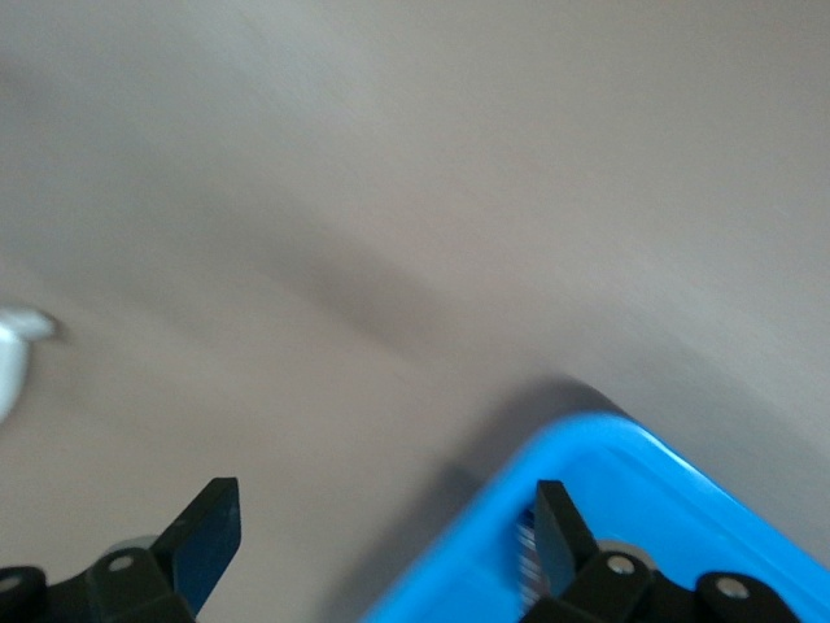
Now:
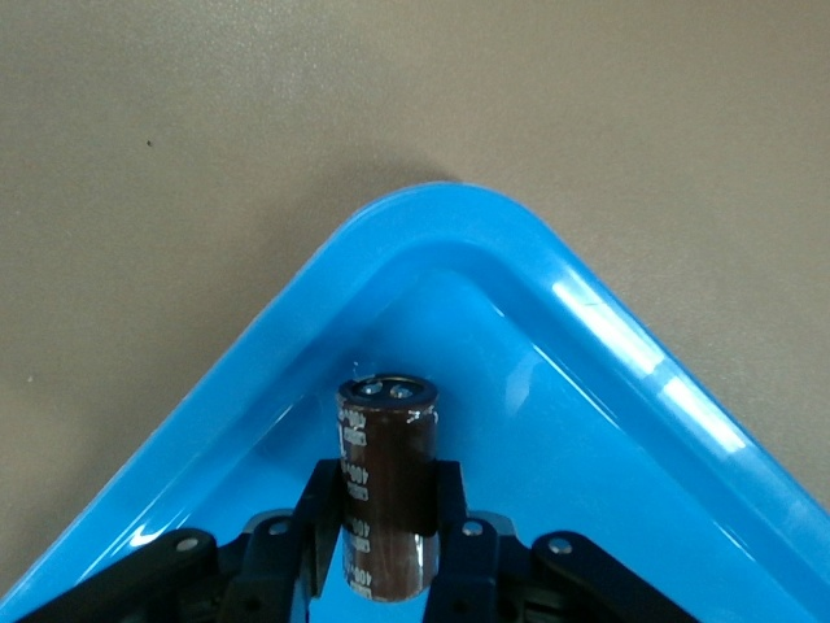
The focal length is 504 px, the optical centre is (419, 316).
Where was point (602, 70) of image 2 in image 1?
[674, 323]
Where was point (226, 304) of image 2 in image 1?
[453, 465]
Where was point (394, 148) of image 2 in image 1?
[552, 374]
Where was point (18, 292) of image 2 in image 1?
[328, 466]
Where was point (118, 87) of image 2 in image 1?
[388, 352]
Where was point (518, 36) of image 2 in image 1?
[622, 309]
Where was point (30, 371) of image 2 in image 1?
[334, 509]
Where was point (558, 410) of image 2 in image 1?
[659, 513]
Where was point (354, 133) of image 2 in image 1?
[528, 367]
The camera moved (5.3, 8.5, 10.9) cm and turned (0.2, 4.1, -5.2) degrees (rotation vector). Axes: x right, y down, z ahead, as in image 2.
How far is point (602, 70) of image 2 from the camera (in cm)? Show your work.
In image 1: (674, 323)
Lens distortion: small
Without the rotation = (674, 323) rotated by (-0.2, -4.1, 5.2) degrees = (629, 345)
Shift in y = 345 − 70 = 275 px
Pixels from centre = 345 − 316 = 29 px
Depth = (focal length × move down − pixels from centre × move ahead) ÷ shift = (504 × 8.5 − 29 × 10.9) ÷ 275 = (4284 − 316.1) ÷ 275 = 3967.9 ÷ 275 = 14.4 cm
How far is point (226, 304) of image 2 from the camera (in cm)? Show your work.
In image 1: (453, 465)
Lens distortion: small
Without the rotation = (453, 465) rotated by (-0.2, -4.1, 5.2) degrees = (403, 468)
Shift in x = 403 − 226 = 177 px
Pixels from centre = 403 − 419 = -16 px
Depth = (focal length × move right − pixels from centre × move ahead) ÷ shift = (504 × 5.3 − (-16) × 10.9) ÷ 177 = (2671.2 − (-174.4)) ÷ 177 = 2845.6 ÷ 177 = 16.1 cm
